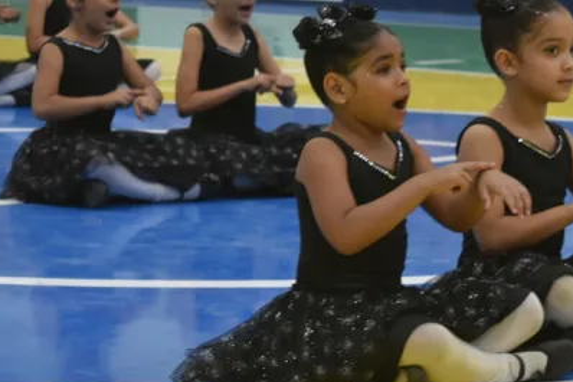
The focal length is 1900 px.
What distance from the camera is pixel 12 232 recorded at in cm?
680

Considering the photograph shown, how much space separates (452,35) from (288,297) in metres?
10.4

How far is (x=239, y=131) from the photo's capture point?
7982mm

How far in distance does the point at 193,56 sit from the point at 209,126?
0.38 meters

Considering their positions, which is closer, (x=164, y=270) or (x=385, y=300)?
(x=385, y=300)

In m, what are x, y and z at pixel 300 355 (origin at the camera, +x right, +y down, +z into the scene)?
(0.03, 0.39, 4.58)

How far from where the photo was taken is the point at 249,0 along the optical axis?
7.60m

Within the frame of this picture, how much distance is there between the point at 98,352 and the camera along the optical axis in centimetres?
497

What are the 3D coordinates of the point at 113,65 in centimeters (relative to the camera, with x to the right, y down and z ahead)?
(-71, -51, 777)

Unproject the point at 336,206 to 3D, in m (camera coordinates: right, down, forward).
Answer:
(0.12, 0.04, 4.64)

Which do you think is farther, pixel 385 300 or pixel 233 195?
pixel 233 195

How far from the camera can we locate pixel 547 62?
16.5ft

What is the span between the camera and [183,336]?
17.0 ft

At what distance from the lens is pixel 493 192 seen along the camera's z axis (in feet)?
15.0

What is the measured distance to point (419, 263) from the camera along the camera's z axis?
246 inches

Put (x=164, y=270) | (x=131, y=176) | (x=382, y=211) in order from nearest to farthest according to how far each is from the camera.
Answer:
1. (x=382, y=211)
2. (x=164, y=270)
3. (x=131, y=176)

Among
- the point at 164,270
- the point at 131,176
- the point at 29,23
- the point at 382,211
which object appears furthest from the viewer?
the point at 29,23

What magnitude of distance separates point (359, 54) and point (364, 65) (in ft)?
0.10

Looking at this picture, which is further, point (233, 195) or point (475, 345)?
point (233, 195)

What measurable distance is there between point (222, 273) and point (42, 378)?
4.82ft

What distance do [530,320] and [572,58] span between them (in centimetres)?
80

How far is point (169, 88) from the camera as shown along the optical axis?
11.2m

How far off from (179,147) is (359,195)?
3.02 m
